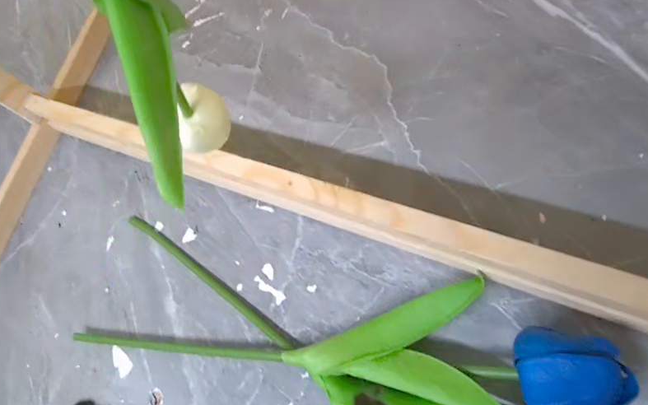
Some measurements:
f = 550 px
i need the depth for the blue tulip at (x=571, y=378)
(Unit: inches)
10.2 inches
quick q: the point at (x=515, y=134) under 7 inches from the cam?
no
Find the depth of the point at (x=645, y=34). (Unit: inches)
12.9 inches
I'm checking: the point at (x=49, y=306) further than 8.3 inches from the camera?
yes
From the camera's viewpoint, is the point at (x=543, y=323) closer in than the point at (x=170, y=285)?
yes
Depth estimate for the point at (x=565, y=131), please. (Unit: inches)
12.8 inches
